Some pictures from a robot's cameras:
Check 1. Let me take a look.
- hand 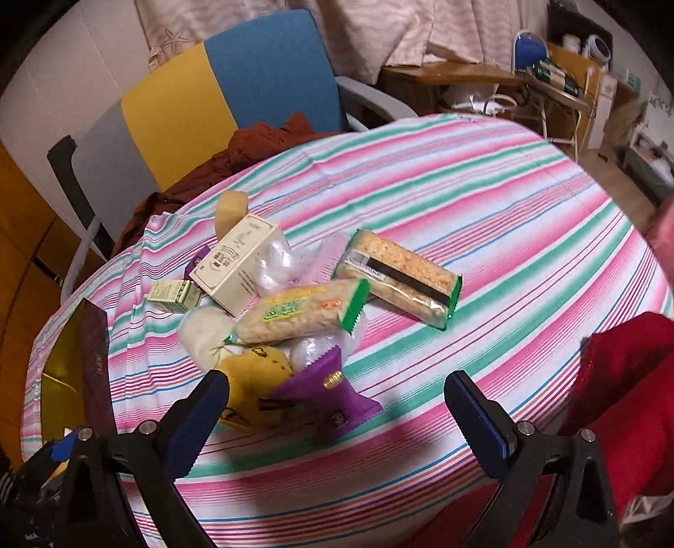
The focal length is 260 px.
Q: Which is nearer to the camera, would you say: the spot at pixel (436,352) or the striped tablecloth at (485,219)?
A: The closer one is the spot at pixel (436,352).
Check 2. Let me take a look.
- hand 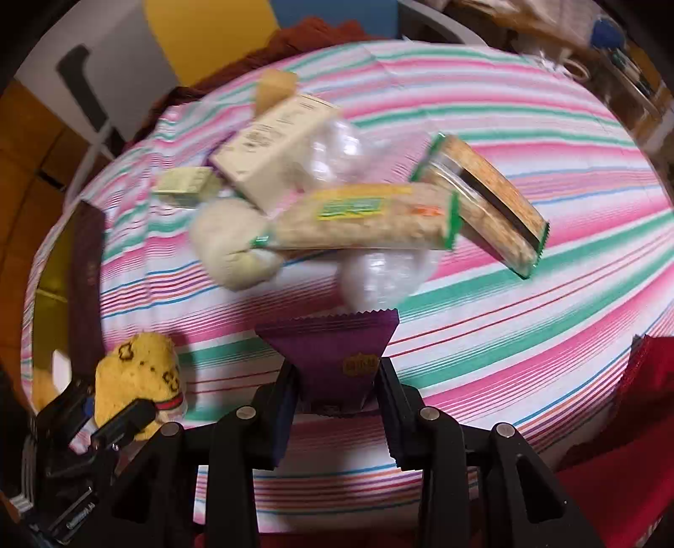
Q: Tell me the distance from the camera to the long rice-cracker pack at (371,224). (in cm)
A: 12 cm.
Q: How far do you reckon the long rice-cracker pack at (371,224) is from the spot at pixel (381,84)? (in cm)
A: ~23 cm
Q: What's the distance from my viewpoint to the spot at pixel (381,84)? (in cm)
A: Its depth is about 22 cm.
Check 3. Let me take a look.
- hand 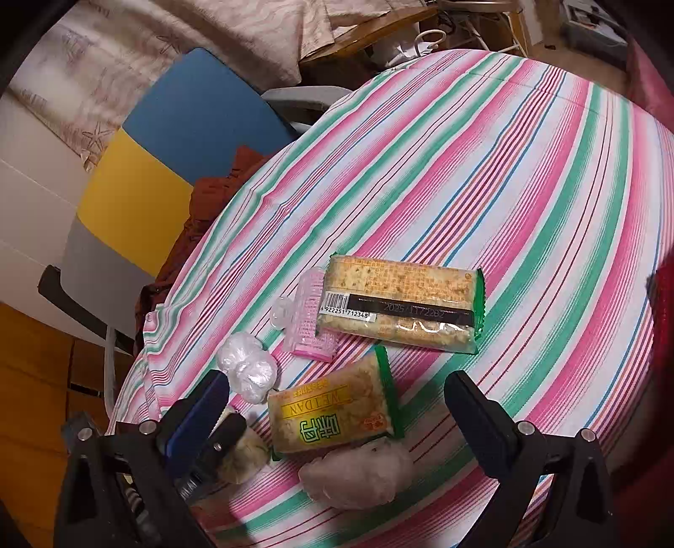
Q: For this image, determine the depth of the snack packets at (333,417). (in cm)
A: 15 cm or so.
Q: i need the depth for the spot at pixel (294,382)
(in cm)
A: Looks like 20 cm.
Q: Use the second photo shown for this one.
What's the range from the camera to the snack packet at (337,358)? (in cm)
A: Roughly 9 cm from the viewpoint.
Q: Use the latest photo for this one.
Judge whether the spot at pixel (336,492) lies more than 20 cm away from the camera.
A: no
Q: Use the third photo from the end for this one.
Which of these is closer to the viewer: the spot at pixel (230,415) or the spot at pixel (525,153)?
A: The spot at pixel (230,415), by the look of it.
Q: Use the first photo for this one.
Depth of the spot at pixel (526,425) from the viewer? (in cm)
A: Around 6 cm.
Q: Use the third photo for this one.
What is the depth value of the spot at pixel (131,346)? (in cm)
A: Its depth is about 97 cm.
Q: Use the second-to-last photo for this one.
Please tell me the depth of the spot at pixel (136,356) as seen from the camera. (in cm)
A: 12 cm, roughly.
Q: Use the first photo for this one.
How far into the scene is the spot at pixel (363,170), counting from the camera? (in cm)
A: I'd say 33 cm.
